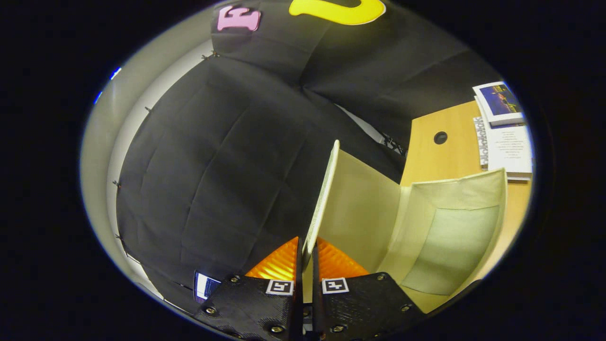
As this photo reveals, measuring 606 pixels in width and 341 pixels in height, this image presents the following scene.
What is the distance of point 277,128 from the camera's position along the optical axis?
0.763 meters

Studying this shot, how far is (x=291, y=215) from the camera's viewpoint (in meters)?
0.761

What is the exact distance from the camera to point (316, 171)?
800 mm

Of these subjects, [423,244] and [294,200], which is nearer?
[423,244]

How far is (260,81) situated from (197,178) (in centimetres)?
71.9

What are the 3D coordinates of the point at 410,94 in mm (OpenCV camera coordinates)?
(430, -397, 454)

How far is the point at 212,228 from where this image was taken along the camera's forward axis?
63.8 cm

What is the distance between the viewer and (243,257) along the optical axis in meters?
0.672

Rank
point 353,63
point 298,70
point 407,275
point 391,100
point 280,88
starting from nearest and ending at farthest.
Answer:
point 407,275 < point 353,63 < point 391,100 < point 298,70 < point 280,88

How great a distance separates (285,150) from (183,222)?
71.4 cm

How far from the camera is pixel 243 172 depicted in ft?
2.322

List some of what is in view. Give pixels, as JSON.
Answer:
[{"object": "printed sheet", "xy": [504, 128]}, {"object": "light wooden table", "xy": [450, 151]}, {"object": "cream fabric box", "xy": [445, 228]}]

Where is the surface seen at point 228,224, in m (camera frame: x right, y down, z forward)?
(-0.389, 0.273, 0.666)

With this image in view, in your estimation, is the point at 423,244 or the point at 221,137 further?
the point at 221,137

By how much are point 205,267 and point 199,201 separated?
0.463 meters

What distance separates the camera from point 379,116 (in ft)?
2.347

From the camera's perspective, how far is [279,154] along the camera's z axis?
0.761 metres

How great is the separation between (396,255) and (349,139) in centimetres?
74.7
